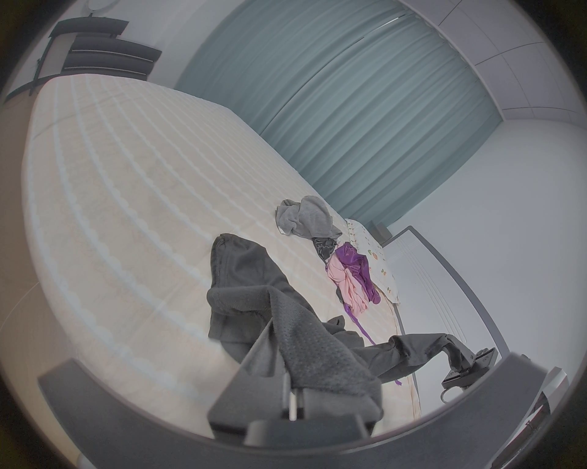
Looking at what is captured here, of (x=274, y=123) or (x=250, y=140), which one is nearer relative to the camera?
(x=250, y=140)

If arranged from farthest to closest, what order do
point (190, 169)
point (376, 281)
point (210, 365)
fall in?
point (376, 281) > point (190, 169) > point (210, 365)

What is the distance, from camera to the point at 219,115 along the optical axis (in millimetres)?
835

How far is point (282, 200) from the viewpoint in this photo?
2.125 ft

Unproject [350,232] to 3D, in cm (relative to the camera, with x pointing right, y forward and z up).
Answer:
(43.5, 115.7, 1.7)

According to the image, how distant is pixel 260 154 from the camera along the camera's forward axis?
85.0 centimetres

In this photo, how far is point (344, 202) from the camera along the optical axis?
5.368ft

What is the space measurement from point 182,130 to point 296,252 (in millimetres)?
583

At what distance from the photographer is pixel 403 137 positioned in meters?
1.20

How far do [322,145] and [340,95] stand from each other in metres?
0.55

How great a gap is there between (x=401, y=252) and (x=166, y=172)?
4.884 ft

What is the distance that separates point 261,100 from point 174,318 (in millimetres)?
1922

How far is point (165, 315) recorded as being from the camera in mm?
156

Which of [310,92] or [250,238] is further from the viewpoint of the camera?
[310,92]

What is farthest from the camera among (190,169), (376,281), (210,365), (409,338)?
(376,281)

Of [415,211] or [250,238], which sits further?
[415,211]

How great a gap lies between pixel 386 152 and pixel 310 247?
141.6 cm

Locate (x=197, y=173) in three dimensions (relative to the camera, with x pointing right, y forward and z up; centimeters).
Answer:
(-25.1, 36.4, 16.0)

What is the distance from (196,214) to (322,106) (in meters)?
1.61

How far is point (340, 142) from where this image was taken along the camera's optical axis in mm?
1378

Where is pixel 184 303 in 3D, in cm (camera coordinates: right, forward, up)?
(-15.3, 18.5, -9.6)

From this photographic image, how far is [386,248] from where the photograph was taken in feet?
4.35

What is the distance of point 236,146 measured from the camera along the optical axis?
0.68 meters
